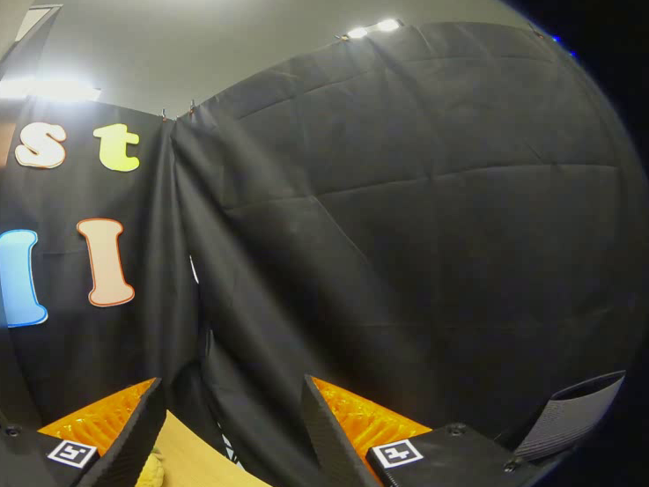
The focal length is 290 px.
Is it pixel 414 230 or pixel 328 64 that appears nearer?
pixel 414 230

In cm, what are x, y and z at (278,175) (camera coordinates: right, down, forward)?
(-13.2, -23.8, 84.4)

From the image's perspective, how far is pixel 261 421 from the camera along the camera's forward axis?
0.847 metres

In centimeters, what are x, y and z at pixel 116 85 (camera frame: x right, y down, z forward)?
(-162.5, -167.4, 160.7)

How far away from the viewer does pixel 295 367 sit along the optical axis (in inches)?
31.46

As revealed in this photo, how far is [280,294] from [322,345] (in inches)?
8.67

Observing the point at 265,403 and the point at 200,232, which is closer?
the point at 265,403

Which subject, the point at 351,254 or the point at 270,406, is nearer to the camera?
the point at 351,254

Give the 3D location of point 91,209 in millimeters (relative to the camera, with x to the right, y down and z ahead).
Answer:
(-721, -145, 662)

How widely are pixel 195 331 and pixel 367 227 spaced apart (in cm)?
78.3

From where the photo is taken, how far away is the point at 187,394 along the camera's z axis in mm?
889

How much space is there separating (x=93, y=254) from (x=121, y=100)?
2.235 m

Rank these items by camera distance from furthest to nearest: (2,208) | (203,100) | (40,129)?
(203,100) > (40,129) > (2,208)

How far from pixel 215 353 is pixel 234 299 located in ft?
1.023

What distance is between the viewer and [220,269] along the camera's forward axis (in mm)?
950

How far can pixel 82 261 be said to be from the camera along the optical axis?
58.9cm

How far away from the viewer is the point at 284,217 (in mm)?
818

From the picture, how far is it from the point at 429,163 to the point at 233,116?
0.741 meters

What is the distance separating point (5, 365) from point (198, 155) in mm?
1069

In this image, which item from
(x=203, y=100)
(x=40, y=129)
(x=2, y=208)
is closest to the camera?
(x=2, y=208)

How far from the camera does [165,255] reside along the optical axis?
92.3 centimetres

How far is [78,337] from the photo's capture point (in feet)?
1.675

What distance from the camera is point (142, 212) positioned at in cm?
87.8
